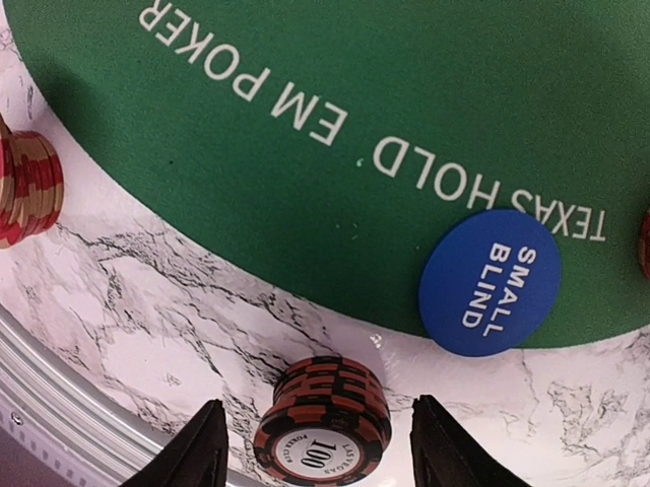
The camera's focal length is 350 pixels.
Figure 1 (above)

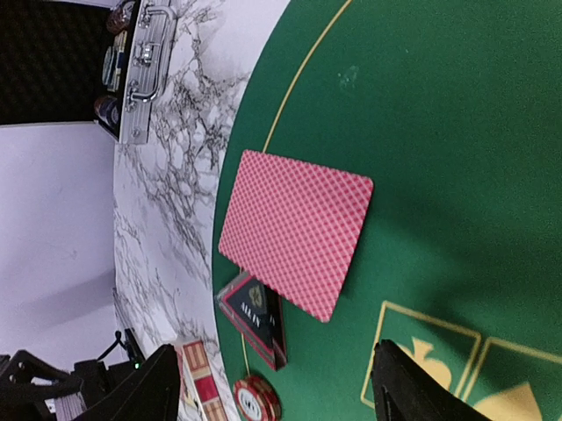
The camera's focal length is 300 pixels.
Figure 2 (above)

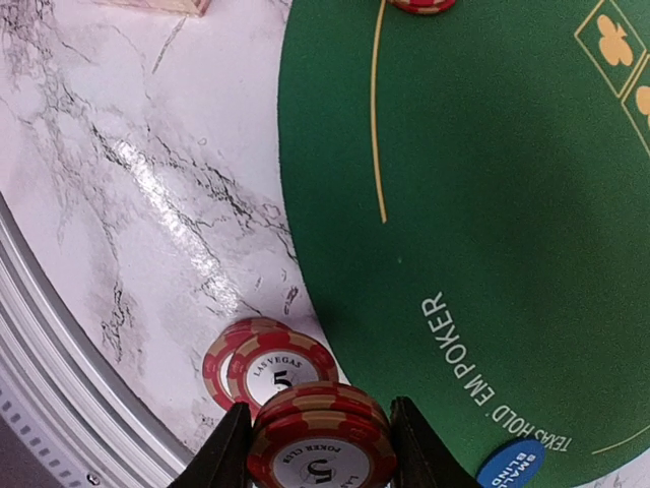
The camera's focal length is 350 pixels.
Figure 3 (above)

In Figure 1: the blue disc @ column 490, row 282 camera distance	0.094 m
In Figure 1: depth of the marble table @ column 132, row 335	0.116 m
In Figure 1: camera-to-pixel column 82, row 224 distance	0.104 m
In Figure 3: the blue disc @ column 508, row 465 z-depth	0.157 m
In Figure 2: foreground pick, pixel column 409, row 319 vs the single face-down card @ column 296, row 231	Pixel column 409, row 319
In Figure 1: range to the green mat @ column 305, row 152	0.091 m
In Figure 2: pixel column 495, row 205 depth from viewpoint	0.079 m
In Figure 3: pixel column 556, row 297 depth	0.145 m
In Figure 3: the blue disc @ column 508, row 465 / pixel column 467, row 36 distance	0.230 m
